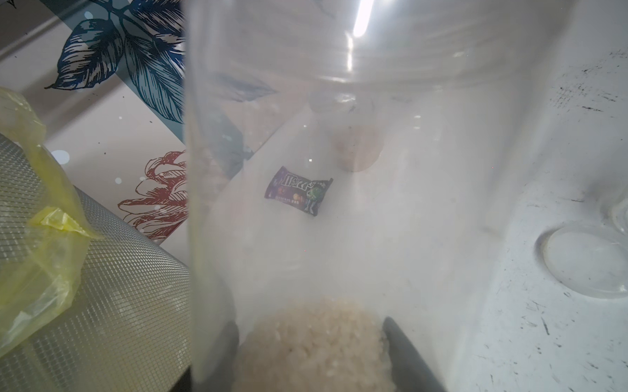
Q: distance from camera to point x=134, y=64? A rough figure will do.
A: 39 cm or so.
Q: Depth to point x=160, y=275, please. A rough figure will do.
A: The camera is 26 cm from point x=160, y=275.
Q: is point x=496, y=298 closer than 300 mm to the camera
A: Yes
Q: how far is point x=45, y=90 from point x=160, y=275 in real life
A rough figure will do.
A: I'd say 34 cm.
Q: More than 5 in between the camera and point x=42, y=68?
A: Yes
